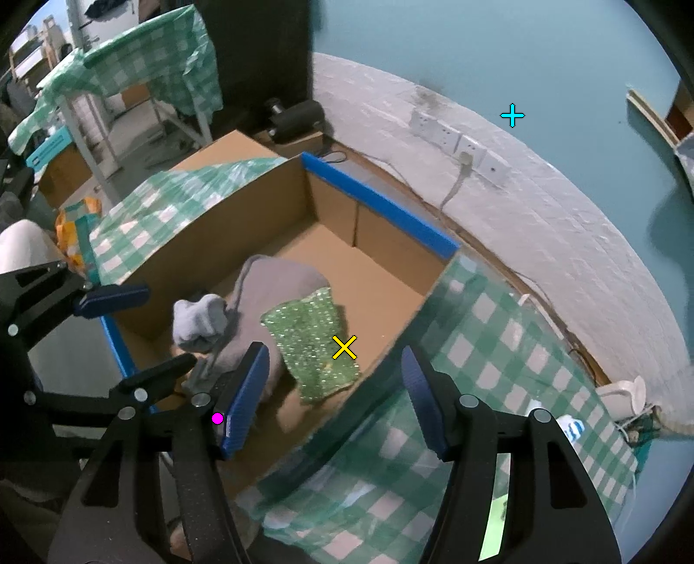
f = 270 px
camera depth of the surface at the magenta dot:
6.7 cm.
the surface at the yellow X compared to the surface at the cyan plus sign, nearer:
The surface at the yellow X.
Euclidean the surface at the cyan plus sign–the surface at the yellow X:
66.3 cm.
